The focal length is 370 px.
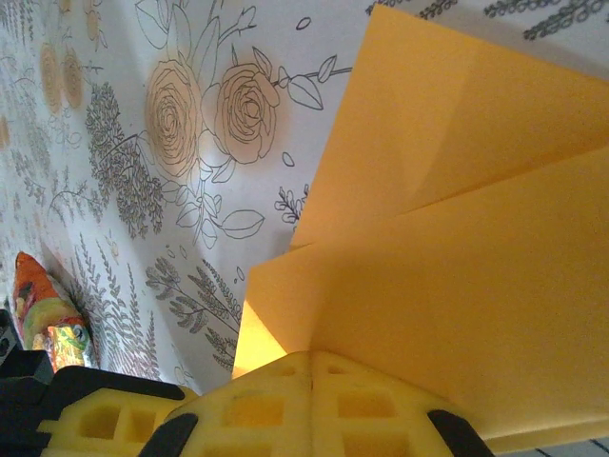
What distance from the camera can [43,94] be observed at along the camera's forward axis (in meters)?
0.233

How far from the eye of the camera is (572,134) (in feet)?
0.164

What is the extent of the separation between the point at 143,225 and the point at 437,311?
0.430 feet

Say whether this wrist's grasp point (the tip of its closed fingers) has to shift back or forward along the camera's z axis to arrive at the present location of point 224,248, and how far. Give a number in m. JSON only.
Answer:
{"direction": "forward", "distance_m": 0.023}

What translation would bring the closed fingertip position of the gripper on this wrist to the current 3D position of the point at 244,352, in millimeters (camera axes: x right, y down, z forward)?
(-20, 1, 16)

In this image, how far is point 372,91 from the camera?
0.068 meters

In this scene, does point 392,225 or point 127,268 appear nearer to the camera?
point 392,225

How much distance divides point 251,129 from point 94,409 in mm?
93

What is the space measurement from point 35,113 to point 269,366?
0.893 feet

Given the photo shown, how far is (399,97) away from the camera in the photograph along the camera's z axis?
0.212 ft

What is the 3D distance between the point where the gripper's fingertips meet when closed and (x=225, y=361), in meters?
0.046

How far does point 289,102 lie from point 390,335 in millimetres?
57

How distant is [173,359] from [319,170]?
0.394 ft

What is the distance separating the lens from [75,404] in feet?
0.349

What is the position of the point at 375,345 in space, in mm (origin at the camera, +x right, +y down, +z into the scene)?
(14, 24, 78)

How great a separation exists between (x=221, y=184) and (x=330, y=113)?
0.152 ft

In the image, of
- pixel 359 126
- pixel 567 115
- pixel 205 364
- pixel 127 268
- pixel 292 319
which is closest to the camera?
pixel 567 115

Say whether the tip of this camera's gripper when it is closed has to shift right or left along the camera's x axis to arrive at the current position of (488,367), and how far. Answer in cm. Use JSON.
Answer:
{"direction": "right", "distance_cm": 3.0}

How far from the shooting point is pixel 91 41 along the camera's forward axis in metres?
0.165

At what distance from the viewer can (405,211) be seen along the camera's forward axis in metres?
0.067

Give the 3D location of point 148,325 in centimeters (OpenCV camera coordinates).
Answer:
(-7.3, 4.5, 17.1)

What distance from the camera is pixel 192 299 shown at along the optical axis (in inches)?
5.40

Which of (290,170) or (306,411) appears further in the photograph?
(290,170)

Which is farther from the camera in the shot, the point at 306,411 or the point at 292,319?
the point at 292,319

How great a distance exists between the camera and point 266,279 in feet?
0.316

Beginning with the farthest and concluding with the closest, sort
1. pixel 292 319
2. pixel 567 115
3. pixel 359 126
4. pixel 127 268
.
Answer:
pixel 127 268 → pixel 292 319 → pixel 359 126 → pixel 567 115

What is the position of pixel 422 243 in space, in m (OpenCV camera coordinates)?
(0.020, 0.003, 0.066)
